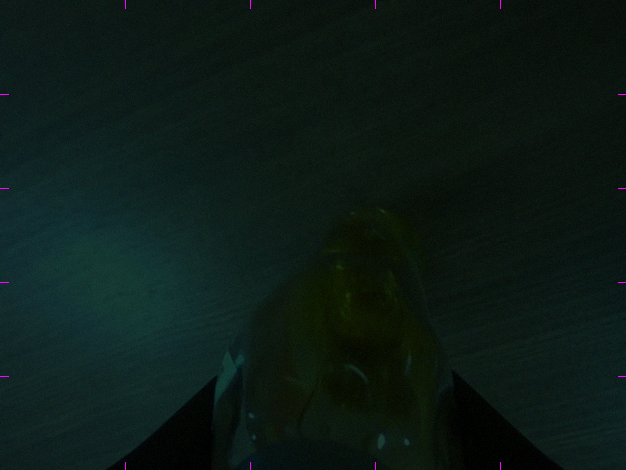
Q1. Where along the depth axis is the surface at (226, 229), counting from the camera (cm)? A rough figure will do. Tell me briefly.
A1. It's about 22 cm away.

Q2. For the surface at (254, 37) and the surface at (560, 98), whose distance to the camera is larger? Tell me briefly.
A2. The surface at (254, 37) is deeper.

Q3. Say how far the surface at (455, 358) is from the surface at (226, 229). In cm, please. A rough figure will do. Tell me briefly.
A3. About 13 cm apart.

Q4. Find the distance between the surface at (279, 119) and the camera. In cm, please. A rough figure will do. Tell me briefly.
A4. Looks like 21 cm.

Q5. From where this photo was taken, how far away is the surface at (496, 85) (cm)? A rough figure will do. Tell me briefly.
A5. About 19 cm.

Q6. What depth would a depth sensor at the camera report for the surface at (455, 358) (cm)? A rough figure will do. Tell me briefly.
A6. Close to 20 cm.

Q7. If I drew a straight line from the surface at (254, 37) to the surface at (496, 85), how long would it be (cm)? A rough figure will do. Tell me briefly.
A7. About 12 cm.

